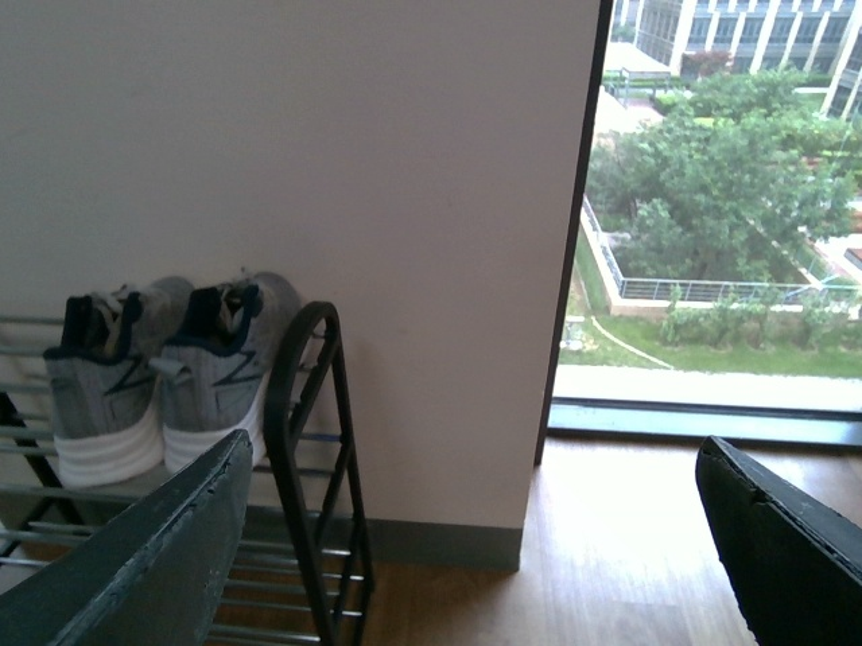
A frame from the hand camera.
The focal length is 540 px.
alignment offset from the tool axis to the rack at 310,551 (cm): left: 10.7, down: 30.4
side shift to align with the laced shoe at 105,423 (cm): left: 26.3
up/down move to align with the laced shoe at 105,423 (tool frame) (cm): down: 20.1
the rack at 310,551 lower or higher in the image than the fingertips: lower
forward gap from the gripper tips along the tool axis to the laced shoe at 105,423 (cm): 24.5
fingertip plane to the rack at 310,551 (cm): 20.9
